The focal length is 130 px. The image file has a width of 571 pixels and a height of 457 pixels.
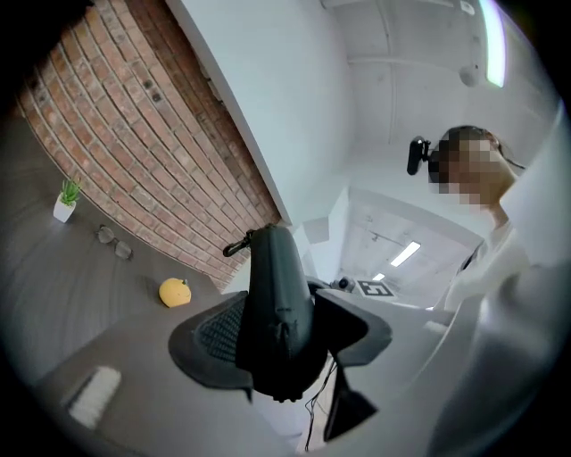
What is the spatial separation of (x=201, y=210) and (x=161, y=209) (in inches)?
7.30

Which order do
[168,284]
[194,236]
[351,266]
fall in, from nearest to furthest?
[168,284]
[194,236]
[351,266]

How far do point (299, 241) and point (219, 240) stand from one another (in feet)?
2.12

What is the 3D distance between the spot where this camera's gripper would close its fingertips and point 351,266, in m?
5.67

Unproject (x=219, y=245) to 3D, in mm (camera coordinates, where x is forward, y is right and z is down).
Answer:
(769, -372, 117)

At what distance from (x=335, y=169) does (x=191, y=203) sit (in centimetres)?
136.6

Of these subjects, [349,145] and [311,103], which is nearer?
[311,103]

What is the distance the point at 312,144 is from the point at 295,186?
34.8cm

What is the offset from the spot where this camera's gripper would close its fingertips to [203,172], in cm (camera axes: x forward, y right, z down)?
(44.3, -36.8, -30.0)

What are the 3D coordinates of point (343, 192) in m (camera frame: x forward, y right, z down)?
(1.149, 0.572, -0.306)

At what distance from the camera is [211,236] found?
0.70 m

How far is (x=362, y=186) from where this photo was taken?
3.931 feet

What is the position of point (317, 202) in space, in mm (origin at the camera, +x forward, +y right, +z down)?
(1125, 306, -202)

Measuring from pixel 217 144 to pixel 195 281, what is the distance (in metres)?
0.66

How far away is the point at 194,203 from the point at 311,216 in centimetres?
81.7

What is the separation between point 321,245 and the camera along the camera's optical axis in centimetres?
188.0

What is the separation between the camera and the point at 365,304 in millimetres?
72

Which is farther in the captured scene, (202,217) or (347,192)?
(347,192)

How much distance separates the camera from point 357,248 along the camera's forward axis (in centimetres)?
375.6

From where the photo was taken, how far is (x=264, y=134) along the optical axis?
56.8 centimetres

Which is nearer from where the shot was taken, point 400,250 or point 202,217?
point 202,217

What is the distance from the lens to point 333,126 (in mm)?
1021

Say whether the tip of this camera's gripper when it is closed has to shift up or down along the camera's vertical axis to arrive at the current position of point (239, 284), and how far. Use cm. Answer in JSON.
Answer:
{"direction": "down", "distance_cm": 37.8}

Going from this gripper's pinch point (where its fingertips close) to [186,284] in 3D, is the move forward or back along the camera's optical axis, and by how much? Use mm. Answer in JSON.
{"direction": "forward", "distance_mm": 236}

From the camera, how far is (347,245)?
157.29 inches

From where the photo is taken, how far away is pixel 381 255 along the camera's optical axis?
126.76 inches

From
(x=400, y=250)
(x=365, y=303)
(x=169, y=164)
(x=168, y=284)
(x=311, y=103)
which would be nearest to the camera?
(x=365, y=303)
